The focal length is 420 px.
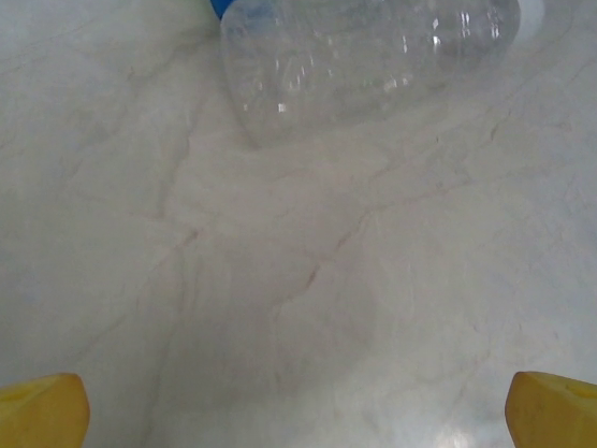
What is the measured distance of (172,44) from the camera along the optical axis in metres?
0.21

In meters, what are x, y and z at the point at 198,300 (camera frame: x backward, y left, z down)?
(-0.171, 0.041, 0.031)

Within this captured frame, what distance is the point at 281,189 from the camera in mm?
197

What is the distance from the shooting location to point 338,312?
182 mm

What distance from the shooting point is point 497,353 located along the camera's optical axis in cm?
19.2

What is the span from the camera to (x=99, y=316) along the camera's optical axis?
16.0cm

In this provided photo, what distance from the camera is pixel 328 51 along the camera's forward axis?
0.17 m

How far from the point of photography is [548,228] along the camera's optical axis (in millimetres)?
224

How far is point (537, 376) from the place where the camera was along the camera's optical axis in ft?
0.28

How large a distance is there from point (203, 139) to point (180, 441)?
0.13 m

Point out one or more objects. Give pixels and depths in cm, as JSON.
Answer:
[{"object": "white cap", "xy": [529, 12], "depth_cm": 21.3}]

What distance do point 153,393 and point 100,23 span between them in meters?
0.17

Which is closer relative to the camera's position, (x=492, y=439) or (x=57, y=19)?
(x=492, y=439)

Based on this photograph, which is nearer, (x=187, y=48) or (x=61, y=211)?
(x=61, y=211)

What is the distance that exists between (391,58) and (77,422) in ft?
0.57

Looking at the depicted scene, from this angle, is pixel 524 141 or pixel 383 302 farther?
pixel 524 141

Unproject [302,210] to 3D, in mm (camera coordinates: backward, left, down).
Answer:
(-195, -2, -6)

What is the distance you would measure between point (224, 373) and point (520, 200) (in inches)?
6.91
